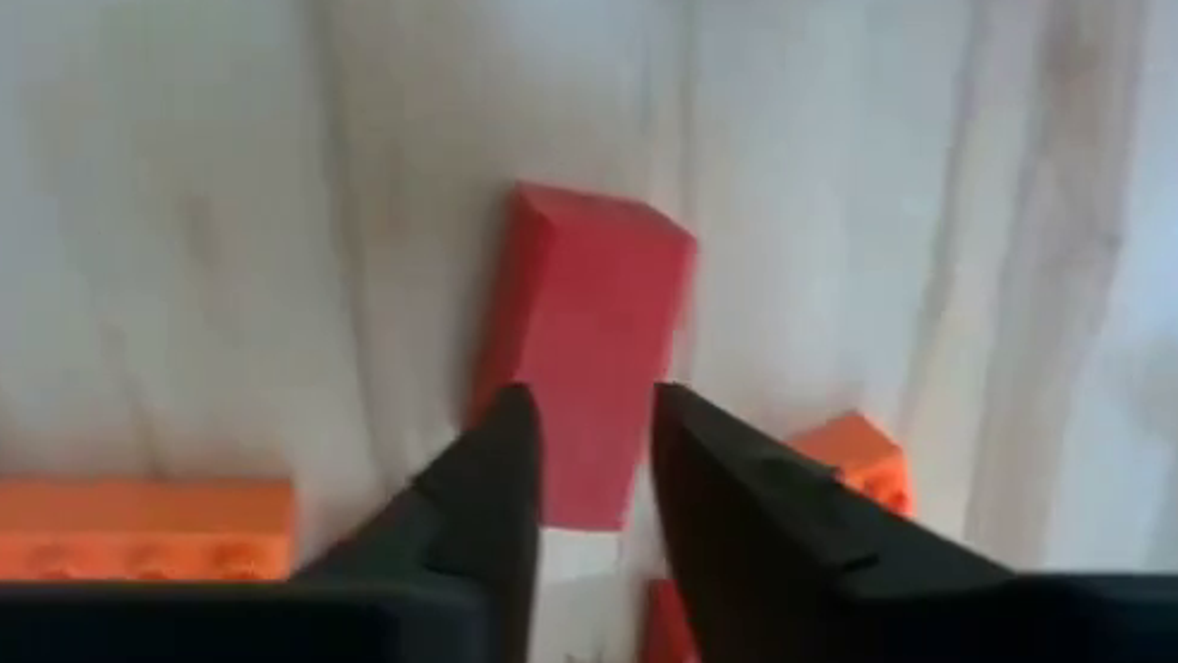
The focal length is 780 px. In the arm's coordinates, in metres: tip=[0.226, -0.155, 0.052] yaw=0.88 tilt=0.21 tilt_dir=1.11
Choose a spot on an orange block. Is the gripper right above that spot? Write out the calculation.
Orange block: pixel (22, 530)
Going straight down, the gripper lands at: (556, 344)
Error right in the picture ≈ -0.096 m
Error up in the picture ≈ -0.033 m
Picture right, in the arm's axes = (cos(yaw), sin(yaw)) = (cos(0.88), sin(0.88)) = (0.637, 0.771)
Picture up, in the arm's axes = (-sin(yaw), cos(yaw)) = (-0.771, 0.637)
Move = error right × picture right + error up × picture up = -0.096 × (0.637, 0.771) + (-0.033) × (-0.771, 0.637) = (-0.036, -0.095) m
New position = tip + move = (0.226, -0.155) + (-0.036, -0.095) = (0.190, -0.250) m
Length of the move = √((-0.036)² + (-0.095)²) = 0.102 m
Lined up (within 0.02 m)? 0.102 ≥ 0.02, so no
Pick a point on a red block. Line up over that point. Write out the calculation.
Red block: pixel (597, 259)
Going straight down, the gripper lands at: (556, 344)
Error right in the picture ≈ 0.007 m
Error up in the picture ≈ 0.015 m
Picture right, in the arm's axes = (cos(yaw), sin(yaw)) = (cos(0.88), sin(0.88)) = (0.637, 0.771)
Picture up, in the arm's axes = (-sin(yaw), cos(yaw)) = (-0.771, 0.637)
Move = error right × picture right + error up × picture up = 0.007 × (0.637, 0.771) + 0.015 × (-0.771, 0.637) = (-0.007, 0.015) m
New position = tip + move = (0.226, -0.155) + (-0.007, 0.015) = (0.219, -0.140) m
Length of the move = √((-0.007)² + 0.015²) = 0.017 m
Lined up before the move (within 0.02 m)? 0.017 < 0.02, so yes
